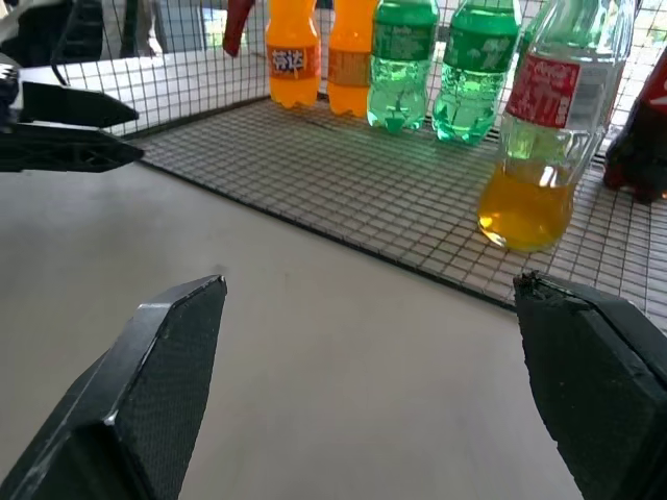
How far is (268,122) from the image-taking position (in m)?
0.453

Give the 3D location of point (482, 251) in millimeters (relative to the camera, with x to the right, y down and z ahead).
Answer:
(99, 3, 262)

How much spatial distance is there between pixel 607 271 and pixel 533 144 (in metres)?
0.093

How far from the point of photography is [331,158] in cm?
37.3

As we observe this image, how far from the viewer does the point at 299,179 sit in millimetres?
336

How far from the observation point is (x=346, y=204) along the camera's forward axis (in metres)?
0.304

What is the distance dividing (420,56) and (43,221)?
1.112ft

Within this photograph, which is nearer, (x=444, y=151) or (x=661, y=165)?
(x=661, y=165)

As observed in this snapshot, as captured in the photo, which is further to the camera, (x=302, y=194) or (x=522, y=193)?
(x=302, y=194)

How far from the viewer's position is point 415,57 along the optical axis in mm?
382

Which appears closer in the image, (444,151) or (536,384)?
(536,384)

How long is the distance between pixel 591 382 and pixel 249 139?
1.256 feet

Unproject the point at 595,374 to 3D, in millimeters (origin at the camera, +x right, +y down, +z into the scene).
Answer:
(45, 21, 68)

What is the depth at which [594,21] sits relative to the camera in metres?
0.201

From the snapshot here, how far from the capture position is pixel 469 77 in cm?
37.0

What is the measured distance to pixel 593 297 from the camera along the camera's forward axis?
0.077 metres

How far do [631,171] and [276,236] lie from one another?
287 millimetres

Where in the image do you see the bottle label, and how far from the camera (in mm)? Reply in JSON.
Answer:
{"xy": [550, 90], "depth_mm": 218}
